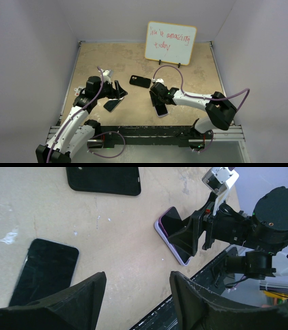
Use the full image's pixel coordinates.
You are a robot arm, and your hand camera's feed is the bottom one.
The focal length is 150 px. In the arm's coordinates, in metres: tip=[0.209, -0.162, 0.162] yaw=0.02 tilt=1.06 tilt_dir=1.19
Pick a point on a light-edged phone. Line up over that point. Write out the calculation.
Light-edged phone: at (44, 268)
Going straight down, the gripper lands at: (94, 269)
Offset right in the picture ≈ -0.079 m
Offset up in the picture ≈ 0.002 m
Picture right, in the arm's axes = (cos(yaw), sin(yaw)) = (cos(0.02), sin(0.02)) = (1.000, 0.020)
Picture up, in the arm's axes = (-sin(yaw), cos(yaw)) = (-0.020, 1.000)
Move = offset right × picture right + offset up × picture up = -0.079 × (1.000, 0.020) + 0.002 × (-0.020, 1.000) = (-0.079, 0.000) m
New position = tip + move = (0.209, -0.162) + (-0.079, 0.000) = (0.130, -0.162) m
Distance to move = √((-0.079)² + 0.000²) = 0.079 m
Lined up already (within 0.02 m)? 0.079 ≥ 0.02, so no
